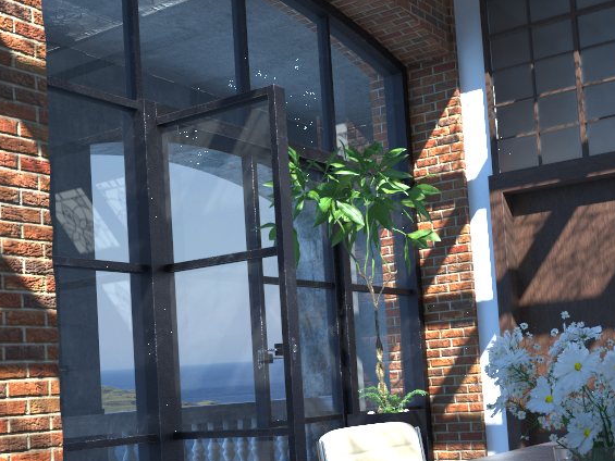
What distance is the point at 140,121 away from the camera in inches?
194

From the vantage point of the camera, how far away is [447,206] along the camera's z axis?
22.6 feet

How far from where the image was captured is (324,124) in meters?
6.36

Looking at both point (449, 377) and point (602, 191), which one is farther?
point (449, 377)

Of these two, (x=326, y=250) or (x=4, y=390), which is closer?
(x=4, y=390)

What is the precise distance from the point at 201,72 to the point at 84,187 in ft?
3.78

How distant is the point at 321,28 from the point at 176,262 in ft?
7.66

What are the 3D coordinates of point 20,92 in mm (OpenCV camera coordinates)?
(-1093, -519, 3817)

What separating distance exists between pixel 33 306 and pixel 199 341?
3.82ft

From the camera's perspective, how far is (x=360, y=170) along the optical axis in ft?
18.5

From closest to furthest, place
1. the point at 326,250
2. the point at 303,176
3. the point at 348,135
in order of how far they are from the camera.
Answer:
the point at 303,176 < the point at 326,250 < the point at 348,135

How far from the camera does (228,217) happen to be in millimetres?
4683

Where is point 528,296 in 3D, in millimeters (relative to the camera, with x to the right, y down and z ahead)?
(1521, 451, 6553)

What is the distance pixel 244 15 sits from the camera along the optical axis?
577 cm

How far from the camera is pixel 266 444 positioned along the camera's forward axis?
4.42 m

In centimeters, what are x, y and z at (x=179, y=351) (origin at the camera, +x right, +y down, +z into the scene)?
(-64, 60, 479)

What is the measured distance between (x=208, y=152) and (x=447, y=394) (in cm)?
287

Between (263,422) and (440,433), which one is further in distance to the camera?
(440,433)

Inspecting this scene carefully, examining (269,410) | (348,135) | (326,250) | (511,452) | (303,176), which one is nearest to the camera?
(511,452)

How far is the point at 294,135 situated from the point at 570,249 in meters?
2.01

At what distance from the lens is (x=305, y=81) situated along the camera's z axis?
625 cm

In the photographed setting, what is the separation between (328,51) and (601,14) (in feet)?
5.92

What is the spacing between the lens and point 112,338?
15.2 ft
